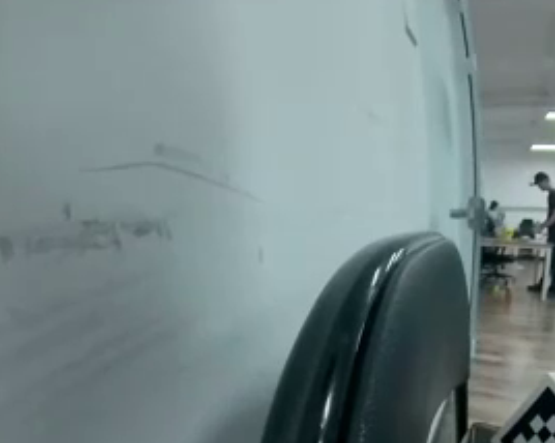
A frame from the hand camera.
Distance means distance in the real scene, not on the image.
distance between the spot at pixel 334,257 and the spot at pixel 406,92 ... 47 centimeters
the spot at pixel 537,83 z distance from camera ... 429 centimeters
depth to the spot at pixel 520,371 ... 157 centimeters
